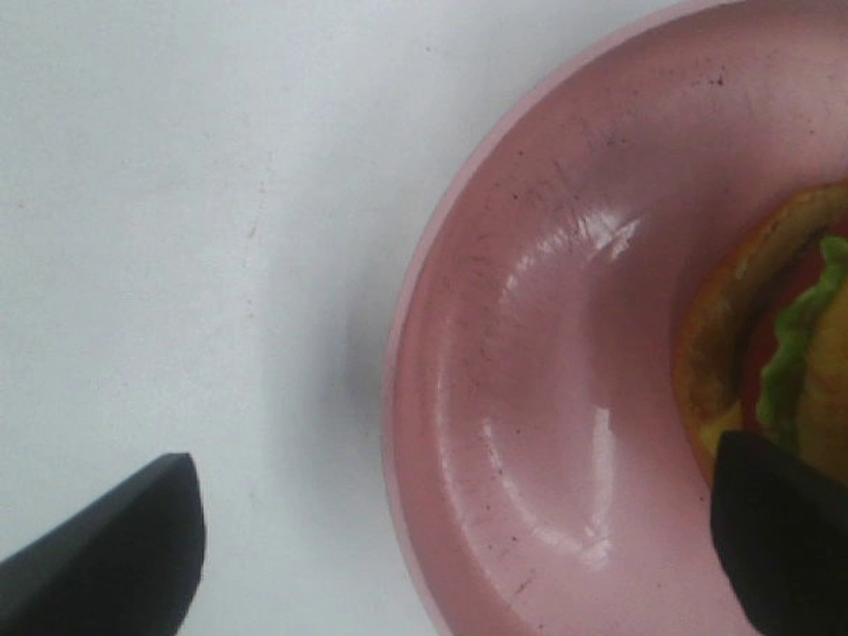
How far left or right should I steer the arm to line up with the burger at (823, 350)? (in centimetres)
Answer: Right: 7.0 cm.
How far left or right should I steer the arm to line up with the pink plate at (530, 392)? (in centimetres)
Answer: Right: 2.4 cm.
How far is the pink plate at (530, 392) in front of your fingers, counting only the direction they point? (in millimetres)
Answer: About 69 mm.
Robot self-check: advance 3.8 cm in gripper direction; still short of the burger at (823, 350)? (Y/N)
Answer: N.
